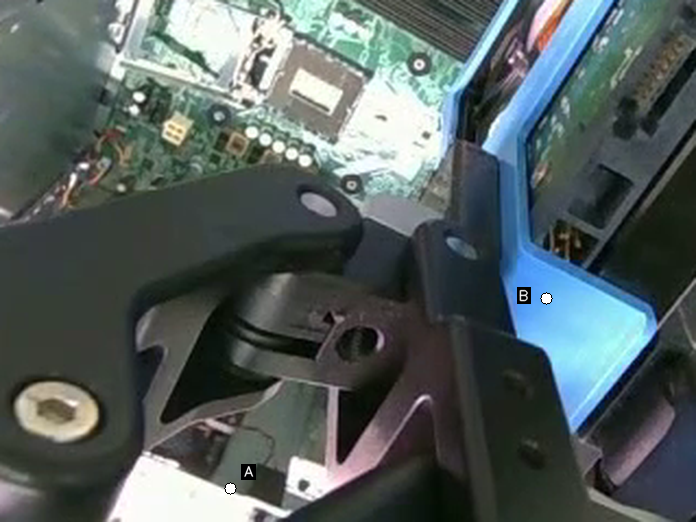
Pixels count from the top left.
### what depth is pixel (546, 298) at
4.8 inches

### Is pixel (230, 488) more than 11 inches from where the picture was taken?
yes

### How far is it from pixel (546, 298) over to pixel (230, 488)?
10.8 inches

